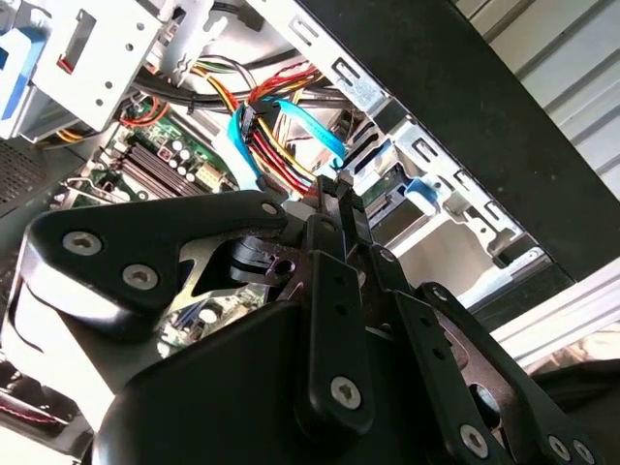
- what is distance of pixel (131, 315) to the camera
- Relative to the camera, pixel (131, 315) sits at a depth of 6.8 centimeters.
